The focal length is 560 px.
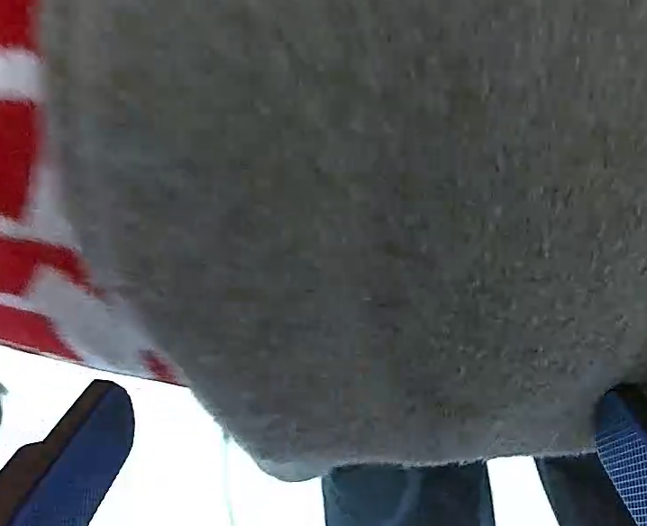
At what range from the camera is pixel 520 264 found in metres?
0.08

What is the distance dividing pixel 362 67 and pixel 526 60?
2.0 centimetres

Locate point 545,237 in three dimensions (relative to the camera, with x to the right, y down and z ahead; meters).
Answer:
(0.032, -0.003, 0.076)

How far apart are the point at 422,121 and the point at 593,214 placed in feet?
0.10

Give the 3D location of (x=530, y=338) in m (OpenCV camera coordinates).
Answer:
(0.035, 0.013, 0.089)

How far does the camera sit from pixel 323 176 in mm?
72

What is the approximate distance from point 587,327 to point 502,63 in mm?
50

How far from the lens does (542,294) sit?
8.3cm

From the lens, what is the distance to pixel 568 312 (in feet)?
0.28

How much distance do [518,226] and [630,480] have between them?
58mm

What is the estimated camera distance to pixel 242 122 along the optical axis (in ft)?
0.22

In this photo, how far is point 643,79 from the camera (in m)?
0.06

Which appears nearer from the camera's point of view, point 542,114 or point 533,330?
point 542,114

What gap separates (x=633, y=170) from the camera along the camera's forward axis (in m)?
0.07

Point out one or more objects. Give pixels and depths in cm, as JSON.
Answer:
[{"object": "gray garment", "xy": [493, 42], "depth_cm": 5.8}]

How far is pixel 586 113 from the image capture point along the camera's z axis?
0.06m
